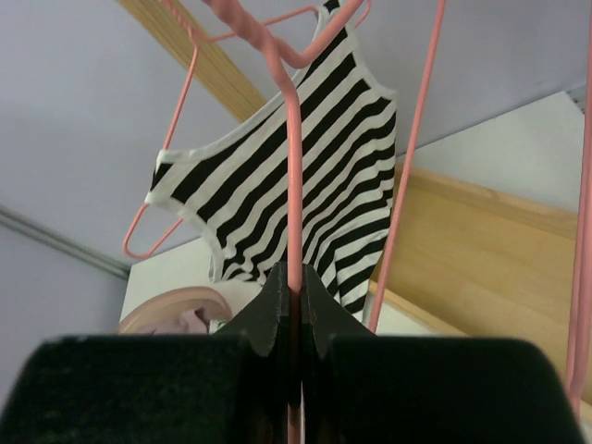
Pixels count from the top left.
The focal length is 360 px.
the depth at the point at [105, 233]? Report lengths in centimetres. 91.1 centimetres or so.
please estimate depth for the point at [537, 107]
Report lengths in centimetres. Maybe 65.8 centimetres.
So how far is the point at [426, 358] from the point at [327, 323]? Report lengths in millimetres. It comes to 56 millimetres.
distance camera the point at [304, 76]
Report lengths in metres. Looks like 0.405 metres.
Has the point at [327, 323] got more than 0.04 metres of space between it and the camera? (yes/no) yes
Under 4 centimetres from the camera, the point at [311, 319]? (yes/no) no
